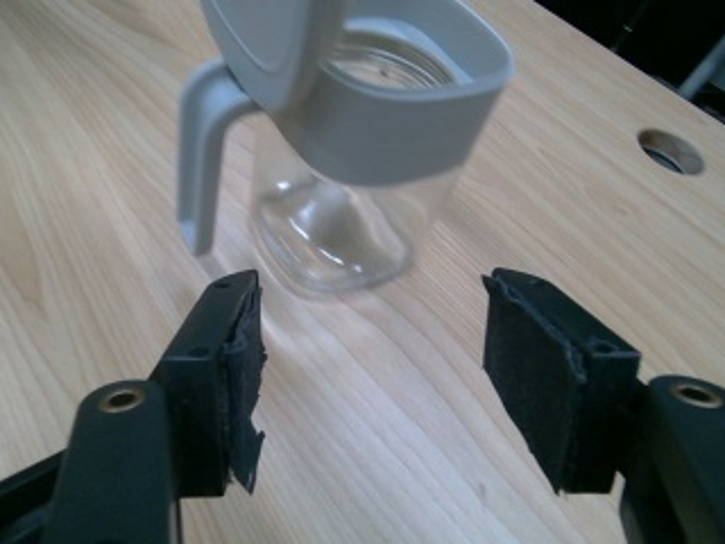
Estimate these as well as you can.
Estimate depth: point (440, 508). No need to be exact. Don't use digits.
eighteen centimetres
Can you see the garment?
no
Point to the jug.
(352, 146)
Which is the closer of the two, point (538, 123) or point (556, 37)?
point (538, 123)
